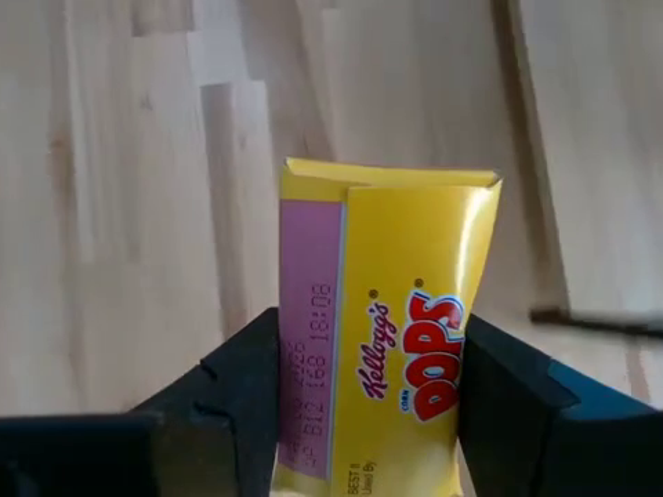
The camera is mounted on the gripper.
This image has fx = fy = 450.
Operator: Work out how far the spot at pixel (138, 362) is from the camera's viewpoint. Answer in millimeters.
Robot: It's roughly 281 millimeters from the lens.
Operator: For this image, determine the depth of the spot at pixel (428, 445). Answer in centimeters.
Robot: The camera is 8.7 centimeters from the spot at pixel (428, 445).
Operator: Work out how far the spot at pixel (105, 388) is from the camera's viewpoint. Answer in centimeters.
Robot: About 27.8 centimeters.
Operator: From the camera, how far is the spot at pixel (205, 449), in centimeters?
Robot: It's about 5.2 centimeters away.
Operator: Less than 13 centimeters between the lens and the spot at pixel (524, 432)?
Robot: yes
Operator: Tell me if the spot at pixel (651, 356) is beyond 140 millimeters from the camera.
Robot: yes
